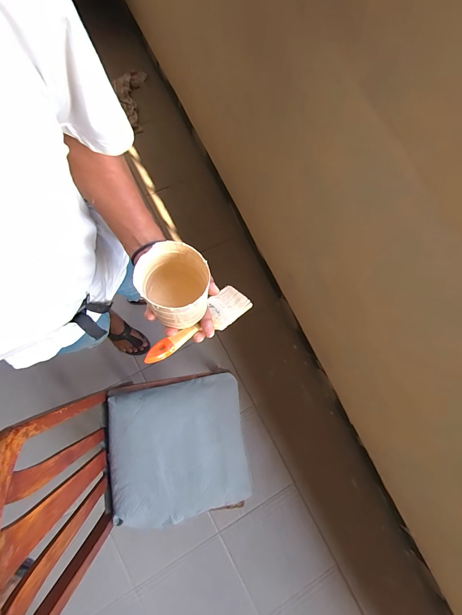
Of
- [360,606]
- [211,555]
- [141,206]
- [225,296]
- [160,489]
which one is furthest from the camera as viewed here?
[211,555]

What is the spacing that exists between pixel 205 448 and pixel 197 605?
43.14 inches

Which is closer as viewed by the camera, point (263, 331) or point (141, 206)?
point (141, 206)

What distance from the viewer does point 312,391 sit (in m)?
1.499

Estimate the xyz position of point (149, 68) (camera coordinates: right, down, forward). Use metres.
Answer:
(-0.418, -1.227, 1.545)

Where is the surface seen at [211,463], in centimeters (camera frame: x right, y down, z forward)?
(-6.0, 48.3, 93.2)

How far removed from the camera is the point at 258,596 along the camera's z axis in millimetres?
1374

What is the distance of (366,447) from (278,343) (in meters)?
0.626

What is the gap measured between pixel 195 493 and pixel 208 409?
0.811 ft

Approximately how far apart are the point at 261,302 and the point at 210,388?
2.197ft

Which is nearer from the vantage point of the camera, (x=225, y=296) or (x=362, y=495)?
(x=225, y=296)

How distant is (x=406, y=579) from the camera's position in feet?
4.494

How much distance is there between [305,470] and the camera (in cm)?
143.3

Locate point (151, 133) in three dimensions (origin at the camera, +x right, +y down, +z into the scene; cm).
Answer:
(-42.1, -91.6, 158.5)

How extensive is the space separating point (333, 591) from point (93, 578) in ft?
3.518

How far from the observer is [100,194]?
437mm

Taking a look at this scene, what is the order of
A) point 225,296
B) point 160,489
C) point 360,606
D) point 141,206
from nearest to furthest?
point 141,206 < point 225,296 < point 160,489 < point 360,606

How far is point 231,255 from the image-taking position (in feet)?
5.219

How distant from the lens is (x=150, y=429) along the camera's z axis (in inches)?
36.77

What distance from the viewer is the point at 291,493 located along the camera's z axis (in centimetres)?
142.0

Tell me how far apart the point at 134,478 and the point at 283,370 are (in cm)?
84.1

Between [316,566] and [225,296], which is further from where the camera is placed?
[316,566]

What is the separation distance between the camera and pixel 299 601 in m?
1.353
